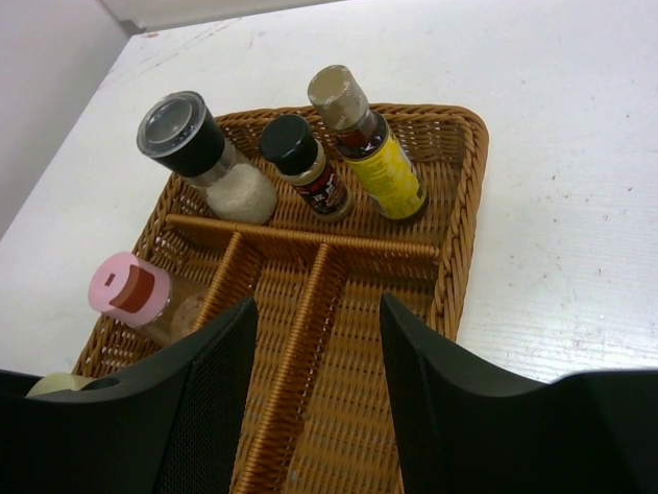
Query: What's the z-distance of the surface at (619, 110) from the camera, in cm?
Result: approx. 33.6 cm
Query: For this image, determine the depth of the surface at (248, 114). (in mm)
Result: approx. 408 mm
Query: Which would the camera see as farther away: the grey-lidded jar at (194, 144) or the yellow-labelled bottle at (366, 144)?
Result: the grey-lidded jar
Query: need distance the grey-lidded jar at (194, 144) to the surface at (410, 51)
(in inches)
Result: approx. 11.0 in
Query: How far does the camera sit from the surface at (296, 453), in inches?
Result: approx. 11.7 in
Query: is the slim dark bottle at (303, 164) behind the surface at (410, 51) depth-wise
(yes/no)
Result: no
